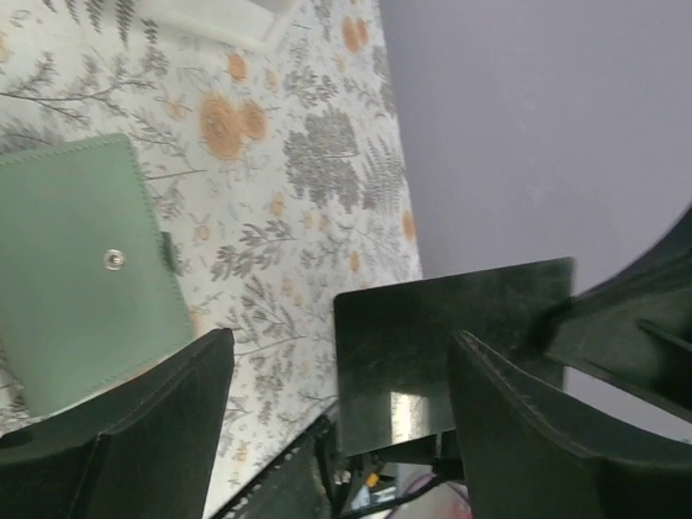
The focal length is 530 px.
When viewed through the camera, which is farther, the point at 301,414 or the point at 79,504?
the point at 301,414

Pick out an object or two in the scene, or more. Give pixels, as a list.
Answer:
- black card (439, 340)

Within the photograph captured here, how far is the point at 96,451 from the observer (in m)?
0.068

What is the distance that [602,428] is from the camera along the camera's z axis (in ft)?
0.259

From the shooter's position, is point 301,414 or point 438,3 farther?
point 438,3

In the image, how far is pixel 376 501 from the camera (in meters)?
0.509

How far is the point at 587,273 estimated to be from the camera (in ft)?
2.296

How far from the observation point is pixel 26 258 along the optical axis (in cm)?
20.9

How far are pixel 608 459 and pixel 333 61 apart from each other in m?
0.528

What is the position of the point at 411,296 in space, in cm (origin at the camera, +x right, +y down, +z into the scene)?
(1.9, 1.1, 15.5)

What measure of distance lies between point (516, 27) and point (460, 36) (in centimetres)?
7.0

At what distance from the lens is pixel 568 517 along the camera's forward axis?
0.223 ft

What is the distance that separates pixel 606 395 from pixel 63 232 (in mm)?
736

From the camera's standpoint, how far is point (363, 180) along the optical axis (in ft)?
1.876

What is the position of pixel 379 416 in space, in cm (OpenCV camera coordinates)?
(1.0, 4.7, 15.9)

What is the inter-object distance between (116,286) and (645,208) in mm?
638

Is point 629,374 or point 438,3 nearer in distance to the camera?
point 629,374

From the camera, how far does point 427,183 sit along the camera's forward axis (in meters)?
0.757
